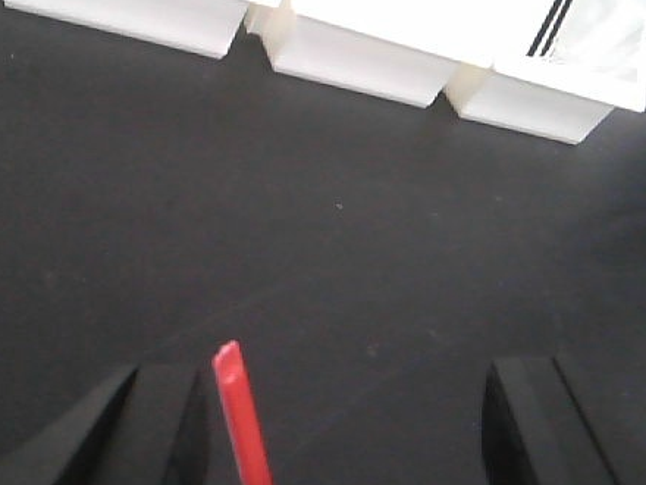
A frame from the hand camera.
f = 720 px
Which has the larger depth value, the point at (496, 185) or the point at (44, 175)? the point at (496, 185)
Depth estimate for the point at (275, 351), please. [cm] 29.6 cm
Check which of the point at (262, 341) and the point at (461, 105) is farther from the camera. the point at (461, 105)
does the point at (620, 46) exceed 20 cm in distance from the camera yes
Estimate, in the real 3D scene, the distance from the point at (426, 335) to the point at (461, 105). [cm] 26.0 cm
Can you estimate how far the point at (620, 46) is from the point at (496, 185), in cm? 19.4 cm
